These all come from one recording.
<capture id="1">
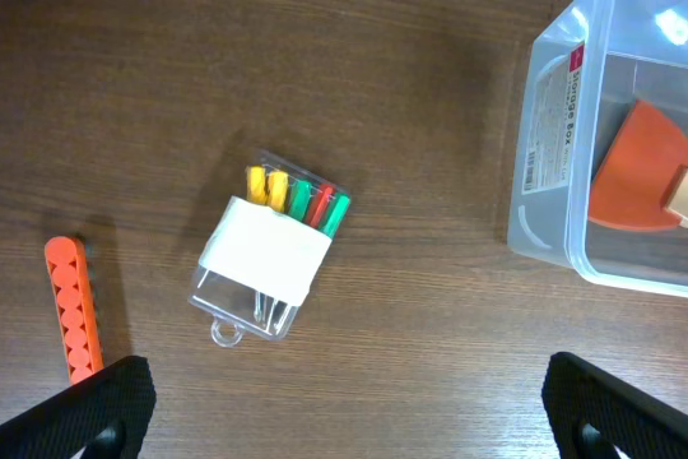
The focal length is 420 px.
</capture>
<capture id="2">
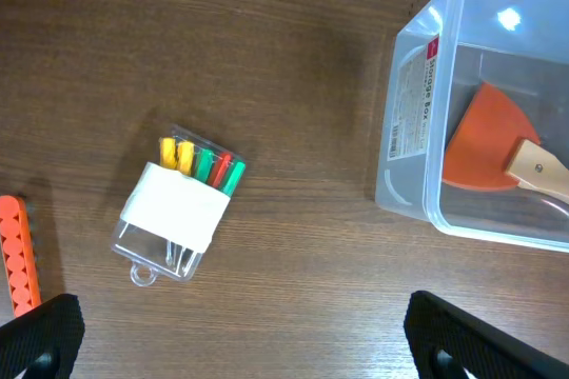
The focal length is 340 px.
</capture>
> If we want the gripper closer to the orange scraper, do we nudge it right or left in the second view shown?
right
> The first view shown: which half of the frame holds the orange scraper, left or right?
right
